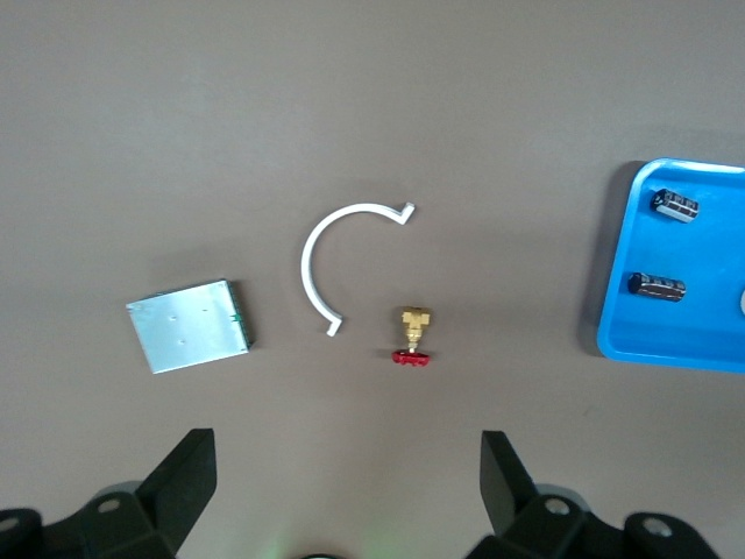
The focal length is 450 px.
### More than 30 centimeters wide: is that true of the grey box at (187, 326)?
no

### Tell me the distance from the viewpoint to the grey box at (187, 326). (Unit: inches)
approximately 22.7 inches

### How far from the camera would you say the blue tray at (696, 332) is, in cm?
approximately 62.3 centimeters

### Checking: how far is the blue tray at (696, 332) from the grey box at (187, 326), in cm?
approximately 68.9 centimeters

